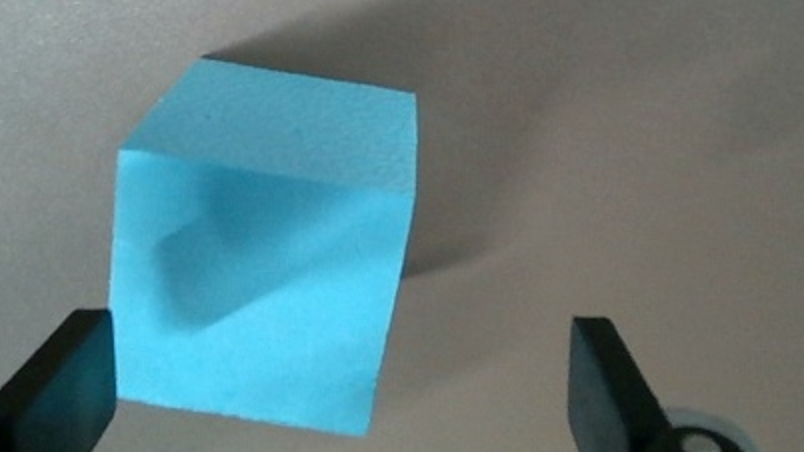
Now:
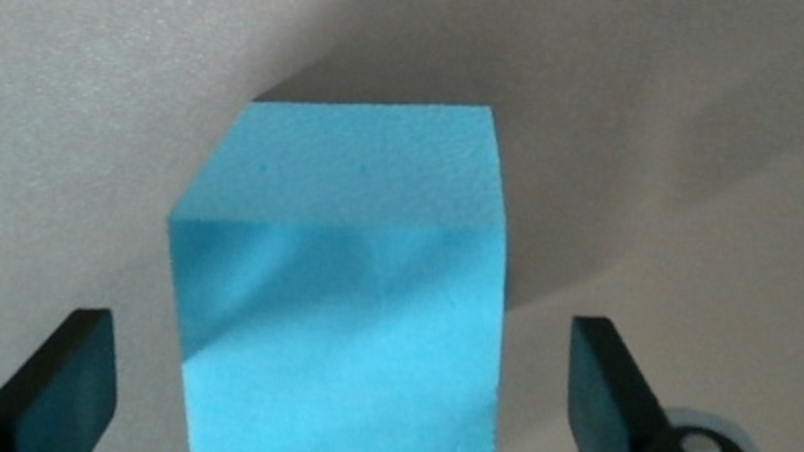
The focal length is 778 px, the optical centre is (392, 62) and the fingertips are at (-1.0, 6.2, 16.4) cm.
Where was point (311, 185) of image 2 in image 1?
[249, 138]
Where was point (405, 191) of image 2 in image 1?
[332, 153]
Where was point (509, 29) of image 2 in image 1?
[442, 27]
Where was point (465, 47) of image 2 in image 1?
[400, 37]
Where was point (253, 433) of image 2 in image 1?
[166, 351]
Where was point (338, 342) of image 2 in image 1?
[254, 277]
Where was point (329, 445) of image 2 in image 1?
[231, 368]
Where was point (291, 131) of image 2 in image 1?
[235, 88]
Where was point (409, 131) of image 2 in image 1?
[341, 103]
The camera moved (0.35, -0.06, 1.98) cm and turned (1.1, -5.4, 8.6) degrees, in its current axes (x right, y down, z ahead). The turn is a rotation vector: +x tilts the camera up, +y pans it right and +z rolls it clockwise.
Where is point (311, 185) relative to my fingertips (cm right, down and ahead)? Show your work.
Match in image 1: (249, 138)
Lens distortion: small
Corrected for the turn = (249, 138) rotated by (-1.1, 5.4, -8.6) degrees = (337, 167)
Parallax in x = 337 - 311 = 26 px
Pixels from centre = 337 - 392 = -55 px
Depth = (focal length * move right - pixels from centre * move ahead) / parallax = (778 * 0.35 - (-55) * 1.98) / 26 = (272.3 - (-108.9)) / 26 = 381.2 / 26 = 14.7 cm
Right of the camera = (x - centre x) * depth / focal length = (311 - 392) * 14.7 / 778 = -1.5 cm
Down from the camera = (y - centre y) * depth / focal length = (185 - 62) * 14.7 / 778 = 2.3 cm
From the fingertips = (right, down, depth) - fingertips = (-1.5, 2.3, 14.7) - (-1.0, 6.2, 16.4) = (-0.5, -3.9, -1.7) cm
Between the fingers? no
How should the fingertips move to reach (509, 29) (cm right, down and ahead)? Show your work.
Match in image 1: (442, 27)
Lens distortion: small
Corrected for the turn = (442, 27) rotated by (-1.1, 5.4, -8.6) degrees = (511, 29)
Parallax in x = 511 - 509 = 2 px, too small to triangulate
Depth by eye ≈ 18.0 cm
Right of the camera = (x - centre x) * depth / focal length = (509 - 392) * 18.0 / 778 = 2.7 cm
Down from the camera = (y - centre y) * depth / focal length = (29 - 62) * 18.0 / 778 = -0.8 cm
From the fingertips = (right, down, depth) - fingertips = (2.7, -0.8, 18.0) - (-1.0, 6.2, 16.4) = (3.7, -7.0, 1.6) cm
Between the fingers? no
